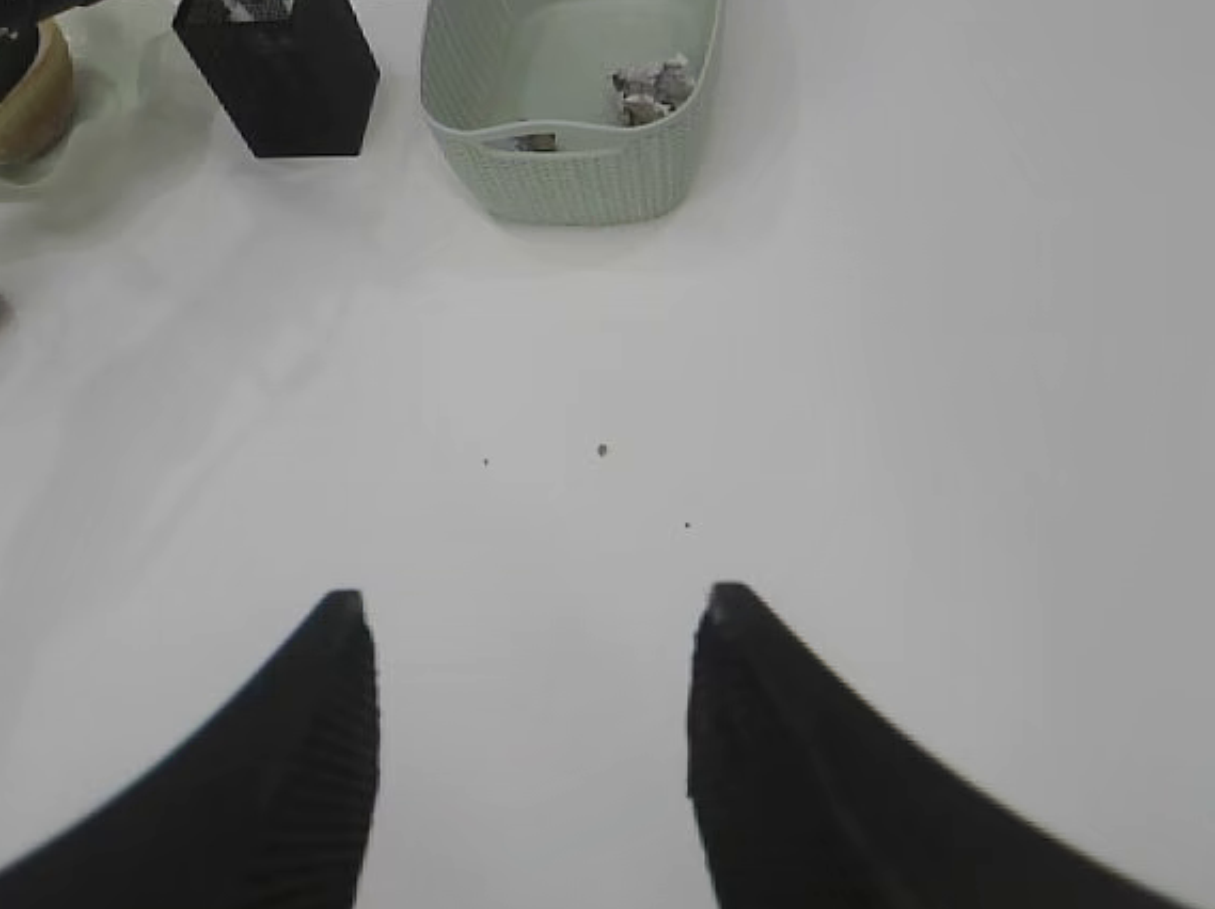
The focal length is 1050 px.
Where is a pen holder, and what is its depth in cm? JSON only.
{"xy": [291, 75], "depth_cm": 59.9}
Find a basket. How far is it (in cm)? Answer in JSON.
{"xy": [543, 9], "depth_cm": 67.8}
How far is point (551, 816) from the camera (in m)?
0.454
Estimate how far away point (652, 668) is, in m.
0.474
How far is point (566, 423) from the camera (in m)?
0.540
